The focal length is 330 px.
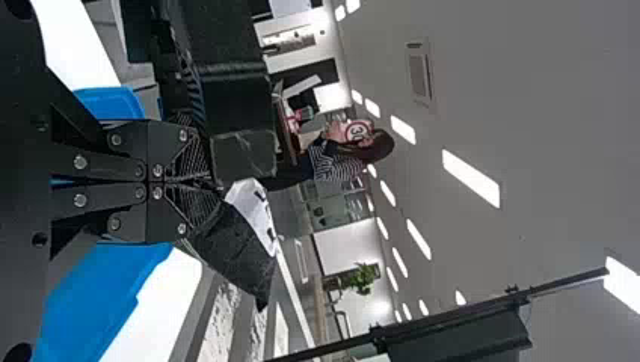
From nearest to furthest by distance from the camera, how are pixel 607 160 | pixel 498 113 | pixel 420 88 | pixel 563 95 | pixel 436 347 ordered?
pixel 436 347, pixel 607 160, pixel 563 95, pixel 498 113, pixel 420 88

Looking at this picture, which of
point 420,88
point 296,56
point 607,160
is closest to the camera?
point 607,160

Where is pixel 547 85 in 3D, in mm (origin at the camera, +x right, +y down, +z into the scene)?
(1613, -686, 2360)

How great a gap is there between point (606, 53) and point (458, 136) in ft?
6.548

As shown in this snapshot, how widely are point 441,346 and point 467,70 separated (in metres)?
2.804

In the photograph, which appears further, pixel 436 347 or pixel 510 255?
pixel 510 255

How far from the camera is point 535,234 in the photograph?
2.804 m

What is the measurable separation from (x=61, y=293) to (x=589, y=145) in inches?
104.94

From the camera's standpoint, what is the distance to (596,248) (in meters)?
2.167

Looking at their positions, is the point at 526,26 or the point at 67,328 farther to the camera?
the point at 526,26

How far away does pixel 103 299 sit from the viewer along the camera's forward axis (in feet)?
1.179

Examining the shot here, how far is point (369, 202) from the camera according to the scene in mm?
6701

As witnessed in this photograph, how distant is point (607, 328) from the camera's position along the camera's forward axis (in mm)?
2236

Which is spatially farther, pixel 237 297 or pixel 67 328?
pixel 237 297

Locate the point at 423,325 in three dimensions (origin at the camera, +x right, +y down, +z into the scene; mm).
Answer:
(514, 764, 1707)

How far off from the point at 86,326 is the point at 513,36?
3169 millimetres

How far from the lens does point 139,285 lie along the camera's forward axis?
0.393 meters

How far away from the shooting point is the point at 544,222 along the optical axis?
2.660 m

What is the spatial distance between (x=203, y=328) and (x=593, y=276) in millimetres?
2388

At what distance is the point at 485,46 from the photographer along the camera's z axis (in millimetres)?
3027

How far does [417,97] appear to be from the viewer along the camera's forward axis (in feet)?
14.988

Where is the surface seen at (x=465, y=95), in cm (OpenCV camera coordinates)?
(152.0, -90.8, 353.1)

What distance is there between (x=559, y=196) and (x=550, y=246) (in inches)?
18.11
